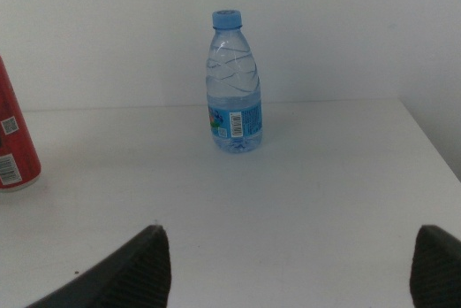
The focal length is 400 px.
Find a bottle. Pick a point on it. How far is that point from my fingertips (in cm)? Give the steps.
Where the fingertips would meet: pixel (289, 258), depth: about 11.9 cm
Bottle: pixel (231, 79), depth: about 46.1 cm
Ahead = object depth - fingertip depth = 46.1 - 11.9 = 34.2 cm
Right of the fingertips: about -4.5 cm
Down from the fingertips: about -11.5 cm
Straight-line distance = sqrt(ahead^2 + right^2 + down^2) = sqrt(34.2^2 + (-4.5)^2 + (-11.5)^2) = 36.4 cm
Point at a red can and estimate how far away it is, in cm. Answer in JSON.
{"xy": [14, 165], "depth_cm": 43.3}
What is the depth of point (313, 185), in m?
0.438
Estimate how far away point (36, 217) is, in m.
0.404
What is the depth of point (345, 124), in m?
0.568
